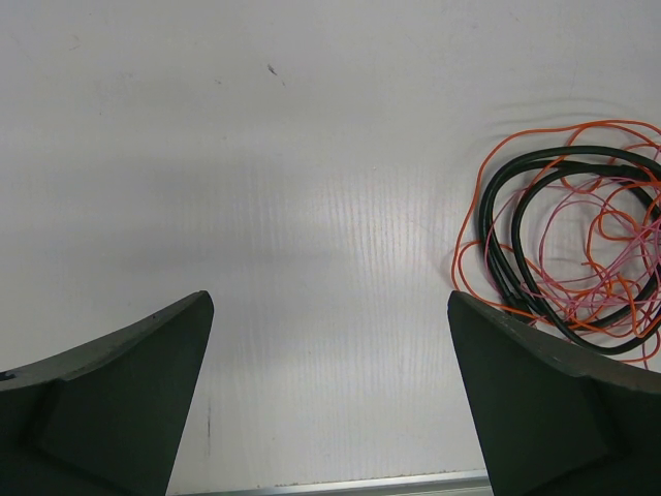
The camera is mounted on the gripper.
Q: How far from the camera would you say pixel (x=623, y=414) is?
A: It's roughly 2.4 inches from the lens.
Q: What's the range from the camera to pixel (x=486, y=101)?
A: I'd estimate 10.5 inches.
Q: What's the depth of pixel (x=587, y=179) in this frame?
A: The depth is 11.0 inches.
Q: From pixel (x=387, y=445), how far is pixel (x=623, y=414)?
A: ~9.5 inches
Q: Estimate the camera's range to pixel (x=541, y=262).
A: The camera is 11.0 inches from pixel (x=541, y=262).
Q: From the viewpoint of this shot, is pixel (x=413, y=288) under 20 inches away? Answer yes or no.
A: yes
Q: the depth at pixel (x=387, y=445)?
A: Estimated at 10.9 inches.
